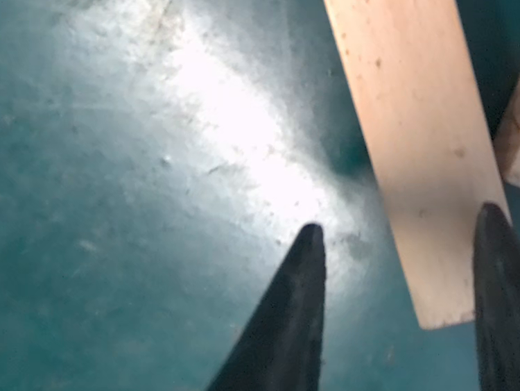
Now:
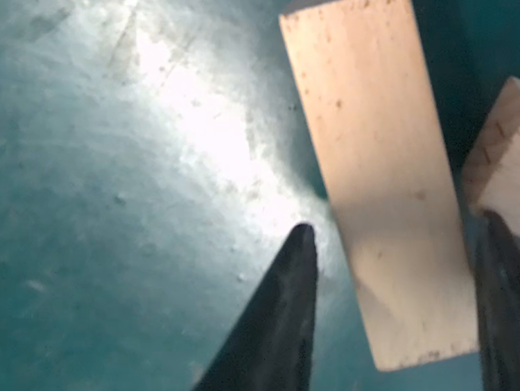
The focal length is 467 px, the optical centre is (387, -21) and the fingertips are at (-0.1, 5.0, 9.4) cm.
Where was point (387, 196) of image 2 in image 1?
[427, 153]
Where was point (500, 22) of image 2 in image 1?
out of view
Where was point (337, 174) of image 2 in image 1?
[377, 132]
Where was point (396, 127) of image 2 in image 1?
[434, 85]
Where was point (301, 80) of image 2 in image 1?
[341, 40]
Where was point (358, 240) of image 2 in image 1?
[399, 198]
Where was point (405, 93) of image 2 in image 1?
[442, 51]
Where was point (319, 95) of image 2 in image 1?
[358, 55]
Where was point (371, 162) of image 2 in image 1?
[411, 120]
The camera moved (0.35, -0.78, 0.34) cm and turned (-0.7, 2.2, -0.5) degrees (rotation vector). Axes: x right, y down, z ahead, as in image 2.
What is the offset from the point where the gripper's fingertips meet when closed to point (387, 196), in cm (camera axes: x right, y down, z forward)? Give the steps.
Same point in image 1: (427, 153)
Lens distortion: small
Corrected for the turn = (427, 153) rotated by (0.7, -2.2, 0.5) degrees = (407, 146)
Parallax in y = 146 − 196 = -50 px
Pixels from centre = 146 − (-21) = 167 px
Depth = (focal length × move down − pixels from centre × move ahead) ÷ parallax = (467 × (-0.78) − 167 × 0.34) ÷ (-50) = (-364.26 − 56.78) ÷ (-50) = -421.04 ÷ (-50) = 8.4 cm
Right of the camera ≈ 0.0 cm
Down from the camera ≈ 3.7 cm
Offset = (right, down, depth) − fingertips = (0.0, 3.7, 8.4) − (-0.1, 5.0, 9.4) = (0.1, -1.3, -1.0) cm
Between the fingers? maybe
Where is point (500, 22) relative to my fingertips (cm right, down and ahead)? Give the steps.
Same point in image 1: out of view, so can't triangulate
Depth ≈ 9.8 cm
Right of the camera = (x − centre x) × depth ÷ focal length = (500 − 387) × 9.8 ÷ 467 = 2.4 cm
Down from the camera = (y − centre y) × depth ÷ focal length = (22 − (-21)) × 9.8 ÷ 467 = 0.9 cm
Offset = (right, down, depth) − fingertips = (2.4, 0.9, 9.8) − (-0.1, 5.0, 9.4) = (2.5, -4.1, 0.4) cm
Between the fingers? no
